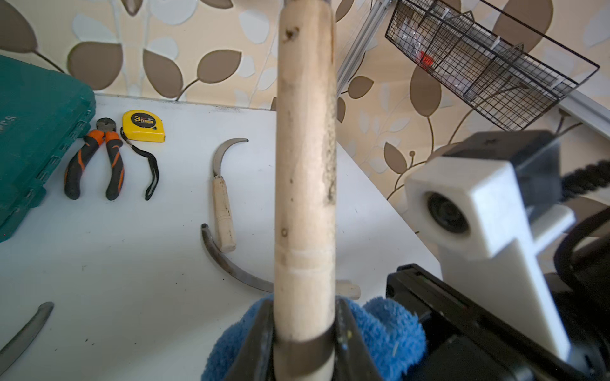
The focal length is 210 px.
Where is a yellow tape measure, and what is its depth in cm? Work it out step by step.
Pixel: (143, 124)
Edge pixels: (142, 141), (144, 111)
Span in the image = √((144 − 142)² + (141 − 111)²) = 30 px
Real span ≈ 5.4 cm
Depth = focal length × real span / span in the image = 210 × 5.4 / 30 = 37.8 cm
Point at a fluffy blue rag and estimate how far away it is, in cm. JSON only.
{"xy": [392, 334], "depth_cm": 9.5}
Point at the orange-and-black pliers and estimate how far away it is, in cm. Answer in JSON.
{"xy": [106, 126], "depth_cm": 33.8}
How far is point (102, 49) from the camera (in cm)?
37.3
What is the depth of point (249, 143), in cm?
51.0
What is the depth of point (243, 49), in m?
0.513
